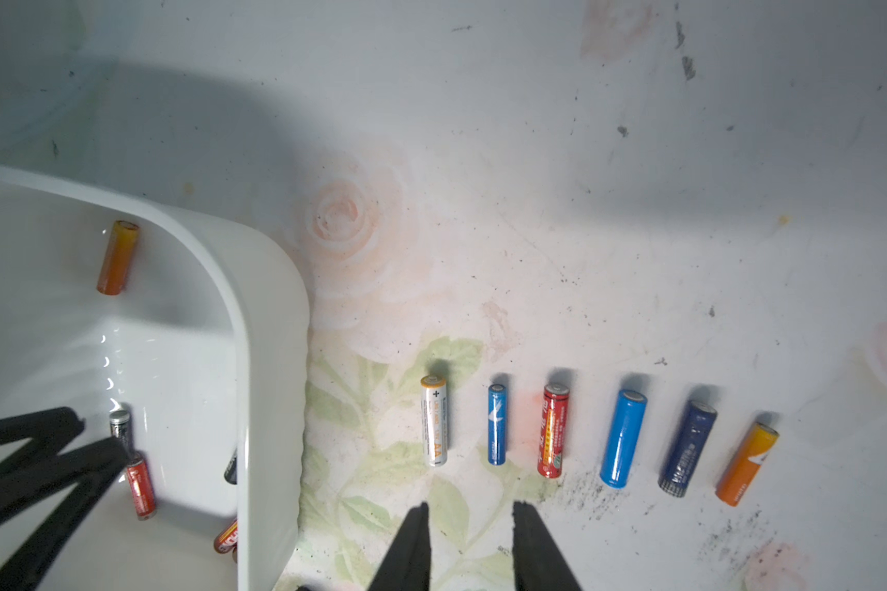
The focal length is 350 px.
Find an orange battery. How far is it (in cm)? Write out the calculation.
Location: (752, 453)
Edge pixels: (723, 500), (768, 427)
Size in pixels = sqrt((768 - 723)^2 + (500 - 427)^2) = 86 px
True size ≈ 4.4 cm
Depth = focal length * true size / size in pixels = 350 * 4.4 / 86 = 17.9 cm
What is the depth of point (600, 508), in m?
0.21
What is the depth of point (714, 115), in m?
0.15
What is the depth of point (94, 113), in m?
0.20
